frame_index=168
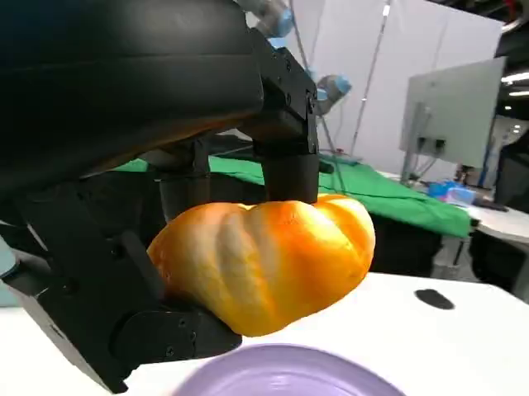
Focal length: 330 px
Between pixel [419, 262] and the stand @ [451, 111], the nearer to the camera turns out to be pixel [419, 262].
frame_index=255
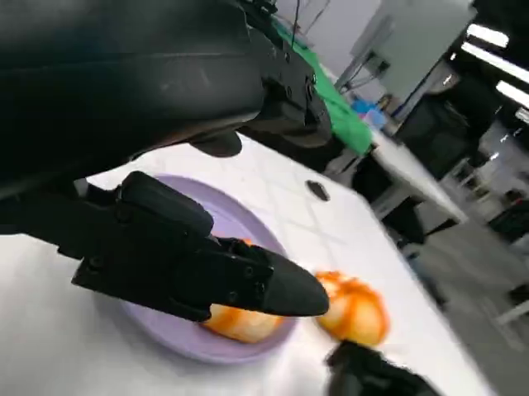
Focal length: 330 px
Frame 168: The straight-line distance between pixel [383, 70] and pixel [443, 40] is 42 centimetres.
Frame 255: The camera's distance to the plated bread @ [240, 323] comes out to 26 centimetres.
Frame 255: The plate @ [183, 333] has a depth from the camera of 25 centimetres.
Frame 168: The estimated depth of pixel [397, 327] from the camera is 43 centimetres.
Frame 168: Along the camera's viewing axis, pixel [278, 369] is 27 centimetres out.
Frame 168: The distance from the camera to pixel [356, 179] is 109 centimetres.
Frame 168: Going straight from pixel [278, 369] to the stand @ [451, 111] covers 130 centimetres.
